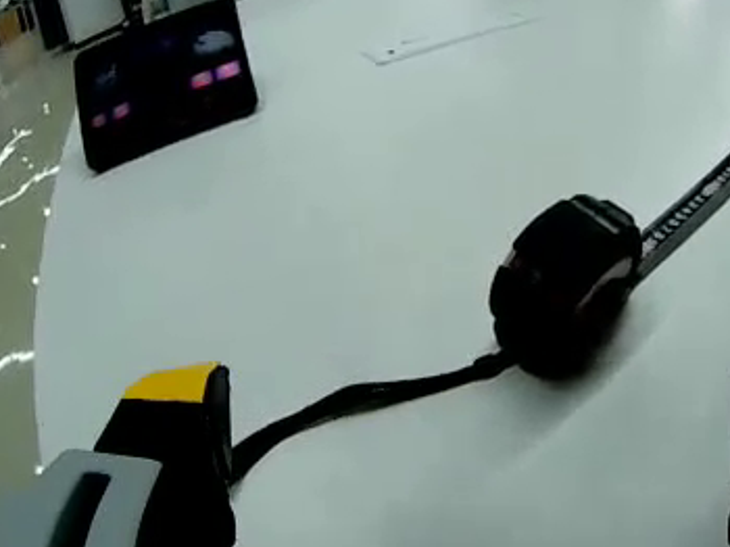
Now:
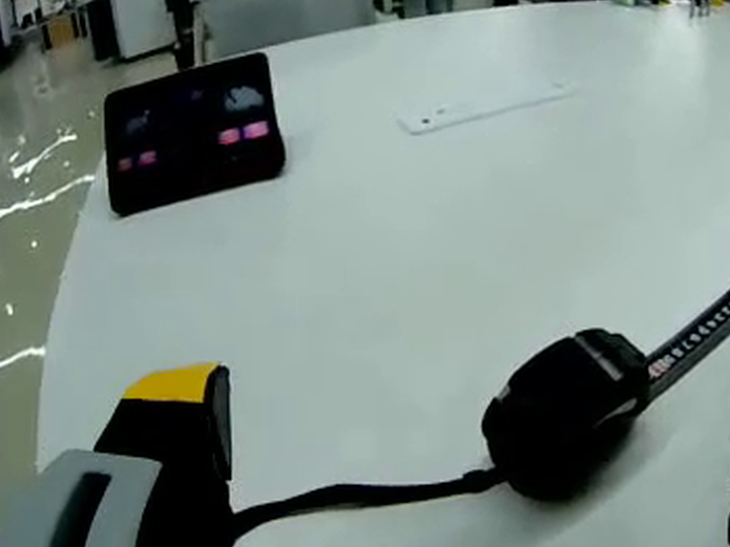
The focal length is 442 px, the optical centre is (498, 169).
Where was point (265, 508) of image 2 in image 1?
[275, 427]
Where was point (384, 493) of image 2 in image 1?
[398, 389]
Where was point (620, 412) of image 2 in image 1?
[617, 274]
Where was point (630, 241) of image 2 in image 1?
[601, 143]
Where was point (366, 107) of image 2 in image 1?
[330, 46]
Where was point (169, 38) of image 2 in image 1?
[118, 17]
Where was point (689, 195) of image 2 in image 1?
[651, 104]
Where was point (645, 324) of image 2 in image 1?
hidden
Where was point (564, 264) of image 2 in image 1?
[540, 165]
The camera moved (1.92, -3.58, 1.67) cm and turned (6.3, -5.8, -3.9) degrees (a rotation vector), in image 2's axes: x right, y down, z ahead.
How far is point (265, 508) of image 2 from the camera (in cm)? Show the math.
In image 1: (275, 427)
Lens distortion: too large to triangulate
Estimated depth ~ 16.3 cm
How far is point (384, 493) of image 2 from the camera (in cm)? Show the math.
In image 1: (398, 389)
Lens distortion: too large to triangulate
Estimated depth ~ 18.3 cm
